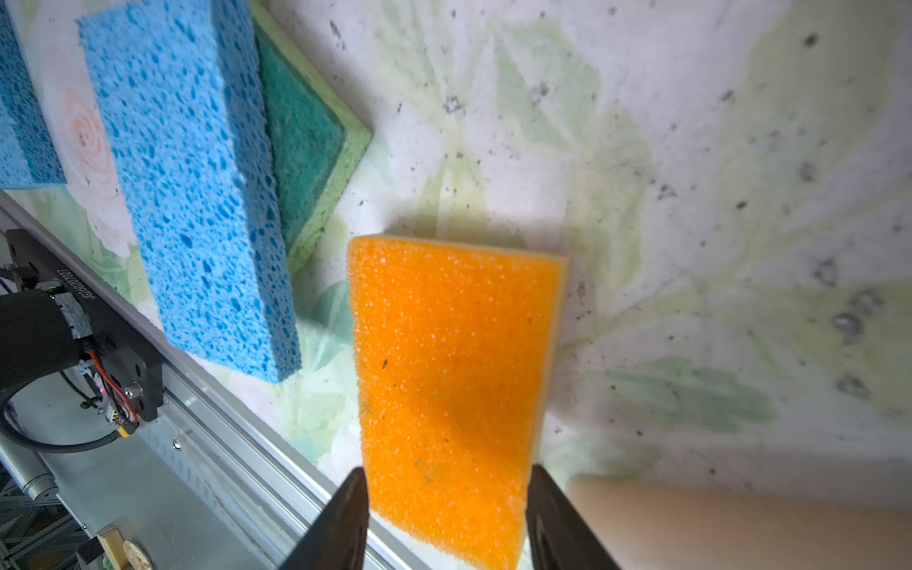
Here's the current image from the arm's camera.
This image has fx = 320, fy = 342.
Measured against the claw, the dark green sponge lies left.
Counting only the direction the gripper points, the dark green sponge is ahead of the jaw tips by fifty-four millimetres.
